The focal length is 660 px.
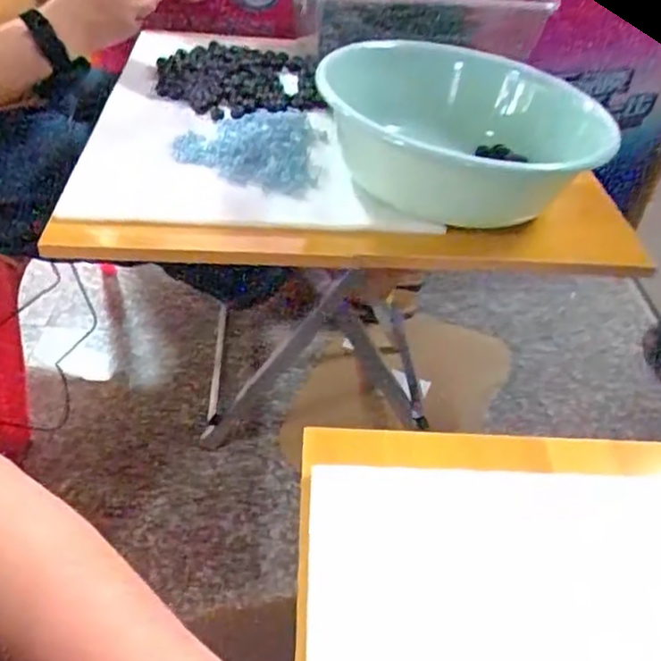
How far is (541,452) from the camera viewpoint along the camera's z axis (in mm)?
445

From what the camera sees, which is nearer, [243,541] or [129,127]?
[129,127]

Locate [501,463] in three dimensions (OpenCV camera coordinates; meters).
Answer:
(0.114, 0.088, 0.439)

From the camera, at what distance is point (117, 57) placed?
995mm

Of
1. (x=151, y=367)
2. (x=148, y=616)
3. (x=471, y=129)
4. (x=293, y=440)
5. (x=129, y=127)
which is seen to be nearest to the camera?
(x=148, y=616)

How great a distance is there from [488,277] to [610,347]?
0.945ft

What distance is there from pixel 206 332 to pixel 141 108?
1.711 feet

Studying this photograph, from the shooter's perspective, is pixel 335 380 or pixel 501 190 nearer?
pixel 501 190

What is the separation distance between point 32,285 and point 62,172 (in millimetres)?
164

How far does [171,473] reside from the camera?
103.5cm

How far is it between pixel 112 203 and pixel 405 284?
2.317 ft

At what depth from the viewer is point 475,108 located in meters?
0.883

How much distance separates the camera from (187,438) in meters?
1.096

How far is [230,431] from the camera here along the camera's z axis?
3.595 feet

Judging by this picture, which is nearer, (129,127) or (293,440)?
(129,127)

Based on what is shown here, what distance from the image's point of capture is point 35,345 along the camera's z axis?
1.278 meters

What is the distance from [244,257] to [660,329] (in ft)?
3.376

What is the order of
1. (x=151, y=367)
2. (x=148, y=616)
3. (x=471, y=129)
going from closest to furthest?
1. (x=148, y=616)
2. (x=471, y=129)
3. (x=151, y=367)

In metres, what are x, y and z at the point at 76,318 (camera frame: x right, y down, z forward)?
(-0.504, -0.024, 1.311)

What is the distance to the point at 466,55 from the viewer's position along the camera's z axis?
31.38 inches

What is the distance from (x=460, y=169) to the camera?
2.057 ft

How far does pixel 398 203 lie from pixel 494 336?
780 millimetres

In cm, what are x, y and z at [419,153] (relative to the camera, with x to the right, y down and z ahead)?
(8.3, -16.6, 61.9)
